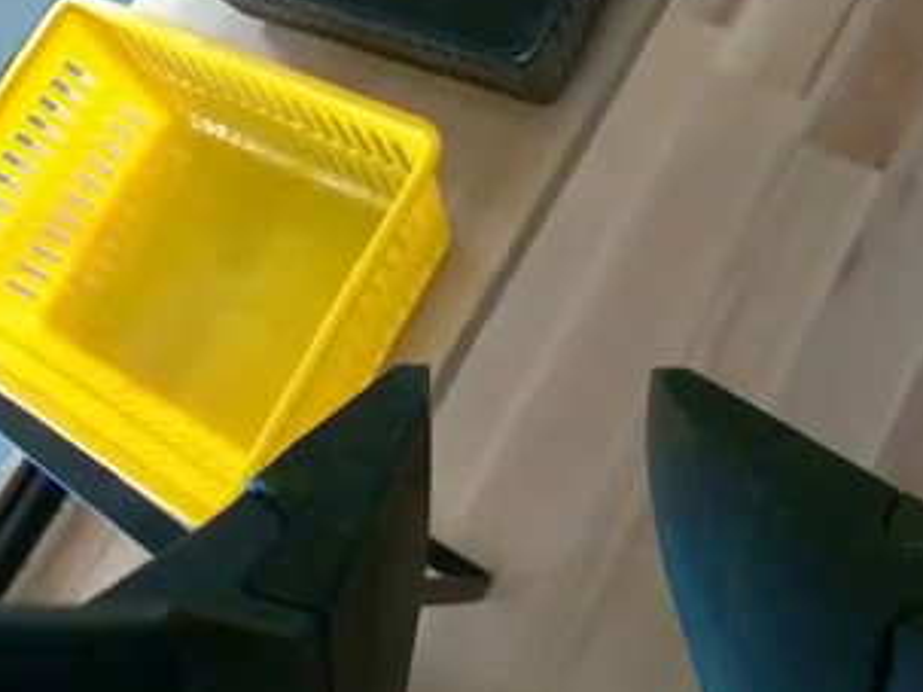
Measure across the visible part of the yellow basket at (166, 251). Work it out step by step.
Actual size ~ 12.3 cm
Opposite edges: (51, 425), (294, 71)
Size in the image = sqrt((294 - 51)**2 + (425 - 71)**2) = 429 px
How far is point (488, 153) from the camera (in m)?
0.312
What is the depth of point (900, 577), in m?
0.062
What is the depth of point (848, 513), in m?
0.071
